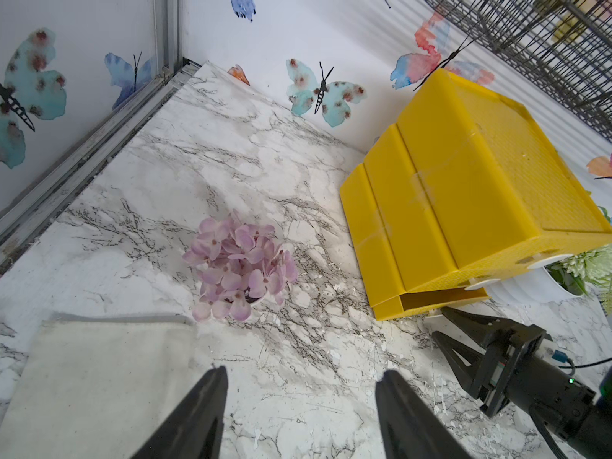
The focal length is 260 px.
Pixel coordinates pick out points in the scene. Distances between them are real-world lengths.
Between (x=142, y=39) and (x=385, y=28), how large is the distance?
37.1cm

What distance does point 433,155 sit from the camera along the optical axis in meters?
0.293

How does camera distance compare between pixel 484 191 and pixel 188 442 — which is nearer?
pixel 188 442

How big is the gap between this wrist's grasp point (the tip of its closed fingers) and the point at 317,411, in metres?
0.244

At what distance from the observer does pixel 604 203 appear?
0.524 metres

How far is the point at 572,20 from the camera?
33.2 centimetres

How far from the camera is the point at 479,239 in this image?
24.4cm

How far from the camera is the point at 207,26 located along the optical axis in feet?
1.412

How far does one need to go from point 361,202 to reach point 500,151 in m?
0.180

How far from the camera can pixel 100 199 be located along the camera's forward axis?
0.970ft

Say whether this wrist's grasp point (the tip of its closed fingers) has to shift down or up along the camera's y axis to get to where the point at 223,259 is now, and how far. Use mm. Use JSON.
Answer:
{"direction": "up", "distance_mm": 28}

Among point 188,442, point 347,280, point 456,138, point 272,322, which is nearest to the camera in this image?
point 188,442

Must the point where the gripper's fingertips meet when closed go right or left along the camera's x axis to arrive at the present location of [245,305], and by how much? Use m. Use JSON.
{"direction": "left", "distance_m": 0.051}

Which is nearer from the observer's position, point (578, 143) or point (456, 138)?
point (456, 138)

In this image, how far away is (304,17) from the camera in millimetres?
396

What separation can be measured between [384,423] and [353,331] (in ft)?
0.945

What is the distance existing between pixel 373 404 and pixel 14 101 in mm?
515

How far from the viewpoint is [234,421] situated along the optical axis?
0.256 metres

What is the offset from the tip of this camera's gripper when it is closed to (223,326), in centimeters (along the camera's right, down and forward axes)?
(-9.2, 5.2, 19.6)

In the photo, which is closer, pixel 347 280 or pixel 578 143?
pixel 347 280

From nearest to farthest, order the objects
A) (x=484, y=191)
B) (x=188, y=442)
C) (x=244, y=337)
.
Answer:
(x=188, y=442) → (x=484, y=191) → (x=244, y=337)

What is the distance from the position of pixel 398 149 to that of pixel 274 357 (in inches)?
11.26

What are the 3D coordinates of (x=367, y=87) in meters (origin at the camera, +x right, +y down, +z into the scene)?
(0.108, -0.235, 0.460)

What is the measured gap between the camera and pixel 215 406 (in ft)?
0.266

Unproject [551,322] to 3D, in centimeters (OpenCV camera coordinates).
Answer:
(52.2, 18.6, 55.6)

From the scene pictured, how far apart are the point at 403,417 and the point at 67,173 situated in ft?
1.405

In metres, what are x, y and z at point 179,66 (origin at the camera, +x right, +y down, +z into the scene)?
(-0.234, -0.282, 0.475)
